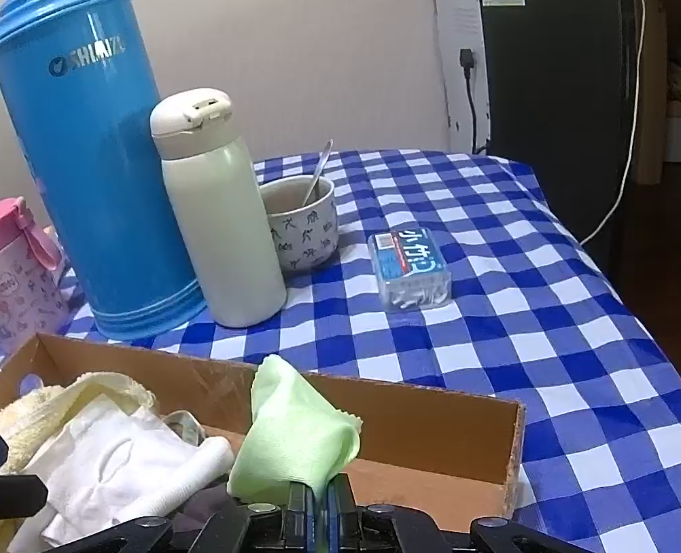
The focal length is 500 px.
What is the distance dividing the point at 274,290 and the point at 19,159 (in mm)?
1033

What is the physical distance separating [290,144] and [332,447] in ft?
3.418

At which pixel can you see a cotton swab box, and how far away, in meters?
[411,268], 0.388 meters

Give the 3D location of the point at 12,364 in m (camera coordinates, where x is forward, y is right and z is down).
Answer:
(0.307, -0.236, 0.055)

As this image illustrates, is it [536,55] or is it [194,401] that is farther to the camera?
[536,55]

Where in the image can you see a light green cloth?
(299, 437)

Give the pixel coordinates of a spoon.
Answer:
(321,165)

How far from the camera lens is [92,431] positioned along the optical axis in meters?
0.241

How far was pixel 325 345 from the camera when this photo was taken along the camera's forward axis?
1.206ft

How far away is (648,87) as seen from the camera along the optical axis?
2077 millimetres

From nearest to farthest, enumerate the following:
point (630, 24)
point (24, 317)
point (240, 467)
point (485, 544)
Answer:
1. point (485, 544)
2. point (240, 467)
3. point (24, 317)
4. point (630, 24)

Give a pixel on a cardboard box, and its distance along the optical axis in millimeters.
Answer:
[428,431], 238 millimeters

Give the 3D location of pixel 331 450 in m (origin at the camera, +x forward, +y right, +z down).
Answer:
(0.132, -0.002, 0.047)

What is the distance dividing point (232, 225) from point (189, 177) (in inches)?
1.88

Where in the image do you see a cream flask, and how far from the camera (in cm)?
(217, 213), 35.6 cm

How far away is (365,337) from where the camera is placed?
0.369 metres

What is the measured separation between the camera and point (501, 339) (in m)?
0.345

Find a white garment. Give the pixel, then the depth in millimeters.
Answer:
(115, 465), 233 millimeters

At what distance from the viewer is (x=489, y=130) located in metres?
0.796

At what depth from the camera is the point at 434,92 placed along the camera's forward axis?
1.058 m

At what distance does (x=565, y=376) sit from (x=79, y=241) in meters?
0.383

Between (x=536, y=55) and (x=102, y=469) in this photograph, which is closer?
(x=102, y=469)

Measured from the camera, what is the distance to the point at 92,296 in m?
0.416
